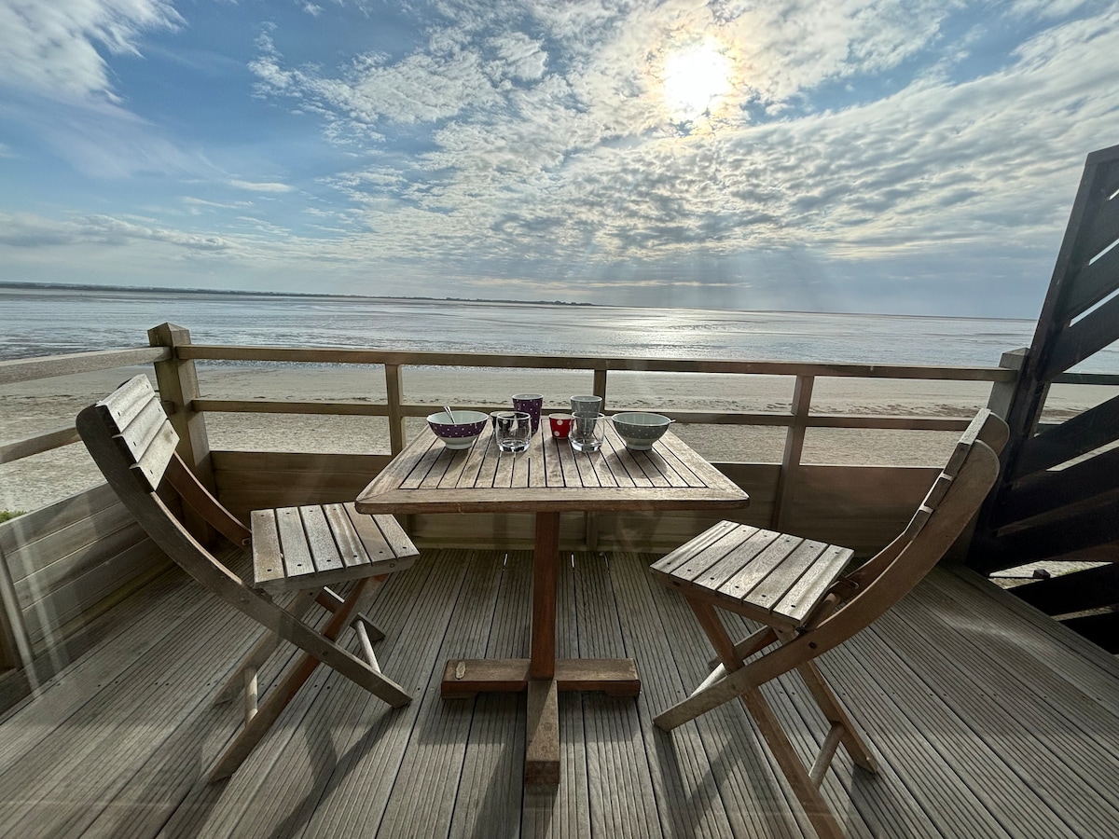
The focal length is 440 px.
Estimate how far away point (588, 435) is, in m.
1.337
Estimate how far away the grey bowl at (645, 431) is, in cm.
128.5
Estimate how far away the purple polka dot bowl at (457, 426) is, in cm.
127.7
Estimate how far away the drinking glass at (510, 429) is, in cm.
129.0
